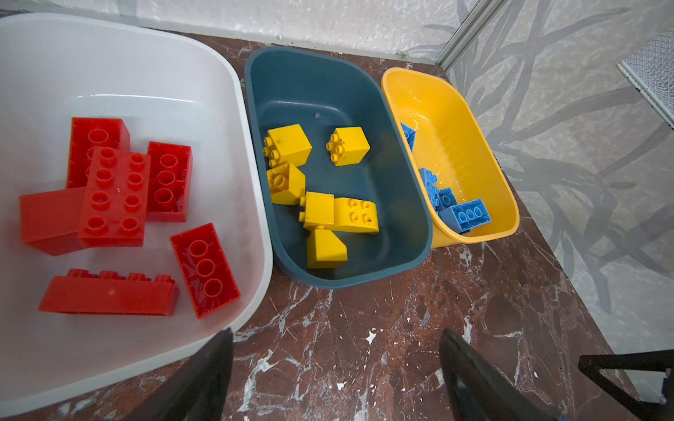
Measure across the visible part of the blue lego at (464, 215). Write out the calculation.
True size ≈ 3.2 cm
Edges: (460, 204), (469, 229)
Size in the image = √((469 − 460)² + (229 − 204)²) = 27 px
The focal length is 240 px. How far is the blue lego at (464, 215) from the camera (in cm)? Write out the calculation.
Distance from the camera = focal length × true size ÷ size in the image = 240 × 3.2 ÷ 27 = 28.4 cm
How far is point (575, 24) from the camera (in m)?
0.398
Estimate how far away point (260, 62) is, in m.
0.246
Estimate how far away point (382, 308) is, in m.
0.258
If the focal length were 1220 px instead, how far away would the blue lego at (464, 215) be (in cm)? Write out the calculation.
Distance from the camera = focal length × true size ÷ size in the image = 1220 × 3.2 ÷ 27 = 144.6 cm
